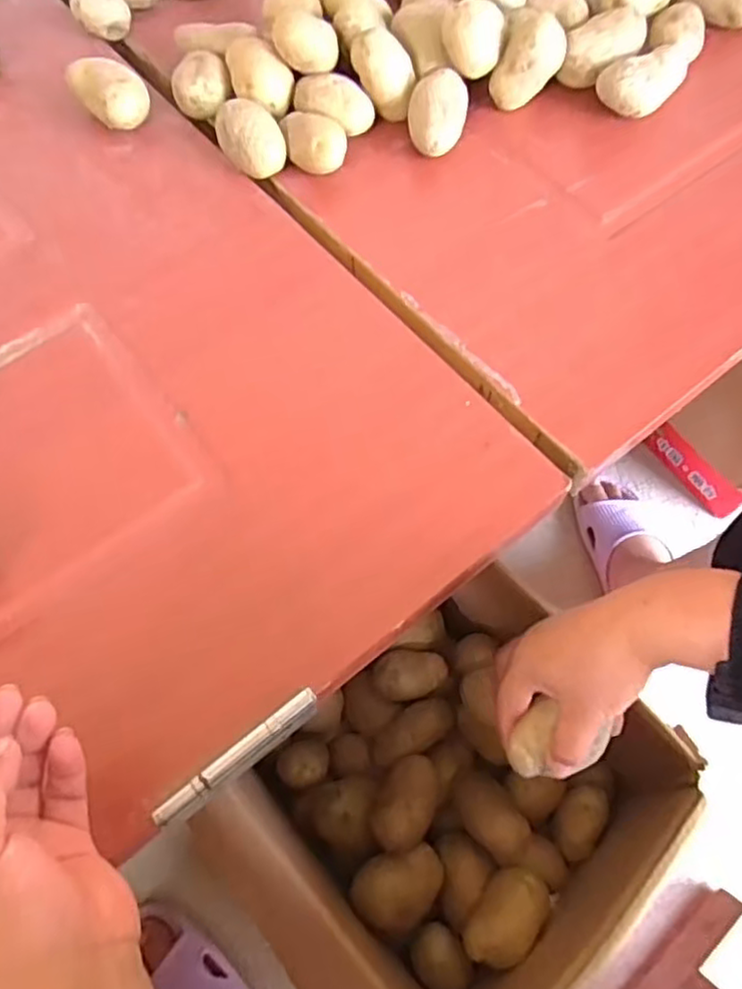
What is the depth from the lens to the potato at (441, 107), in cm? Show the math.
Edges: (446, 67), (428, 158)
Actual size across the view ≈ 8.0 cm
Size in the image = √((446 - 428)² + (158 - 67)²) = 93 px
Focal length ≈ 670 px
Distance = focal length × actual size / size in the image = 670 × 8.0 / 93 = 57.6 cm
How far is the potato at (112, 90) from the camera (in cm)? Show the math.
Edges: (76, 60), (141, 125)
Actual size across the view ≈ 8.0 cm
Size in the image = √((141 - 76)² + (125 - 60)²) = 92 px
Distance = focal length × actual size / size in the image = 670 × 8.0 / 92 = 58.3 cm
